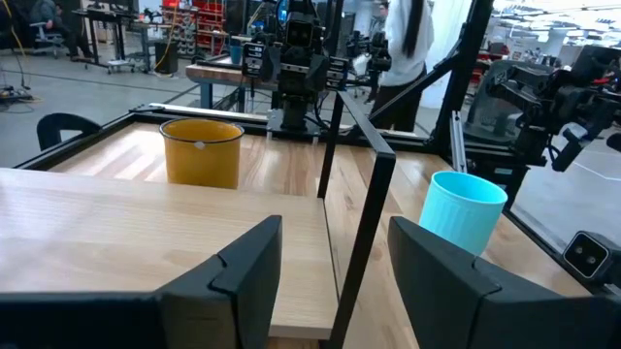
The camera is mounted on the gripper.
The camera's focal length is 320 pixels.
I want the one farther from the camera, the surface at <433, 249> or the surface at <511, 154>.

the surface at <511, 154>

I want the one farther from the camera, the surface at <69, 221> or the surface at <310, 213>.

the surface at <310, 213>

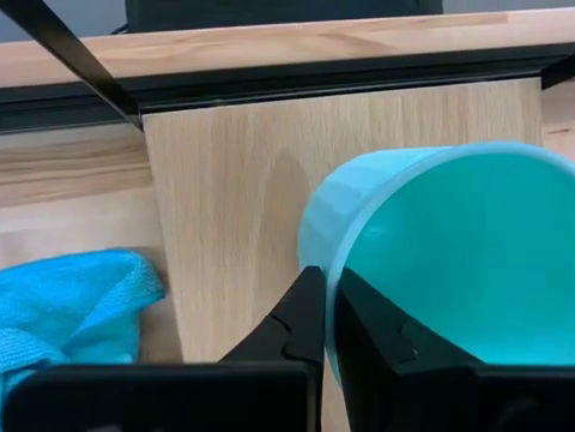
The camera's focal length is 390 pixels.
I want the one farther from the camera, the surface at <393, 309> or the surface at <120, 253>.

the surface at <120, 253>

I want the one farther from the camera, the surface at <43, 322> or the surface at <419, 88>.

the surface at <43, 322>

